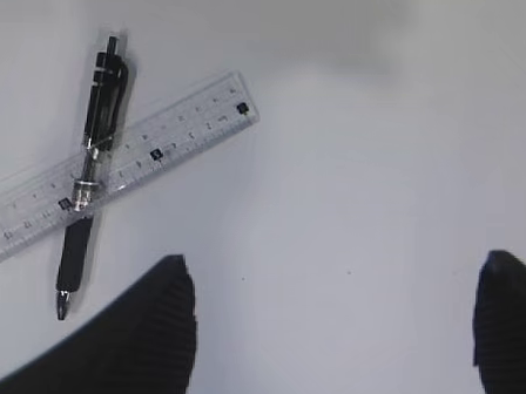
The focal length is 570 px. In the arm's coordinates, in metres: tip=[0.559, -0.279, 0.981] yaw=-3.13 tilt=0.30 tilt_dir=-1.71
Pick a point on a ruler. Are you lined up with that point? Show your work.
Ruler: pixel (107, 172)
Going straight down, the gripper lands at: (309, 151)
Offset right in the picture ≈ -0.104 m
Offset up in the picture ≈ -0.009 m
Picture right, in the arm's axes = (cos(yaw), sin(yaw)) = (cos(-3.13), sin(-3.13)) = (-1.000, -0.012)
Picture up, in the arm's axes = (-sin(yaw), cos(yaw)) = (0.012, -1.000)
Move = offset right · picture right + offset up · picture up = -0.104 · (-1.000, -0.012) + (-0.009) · (0.012, -1.000) = (0.104, 0.010) m
Goal = tip + move = (0.559, -0.279) + (0.104, 0.010) = (0.663, -0.269) m
Length of the move = √(0.104² + 0.010²) = 0.104 m
Lined up (within 0.02 m)? 0.104 ≥ 0.02, so no
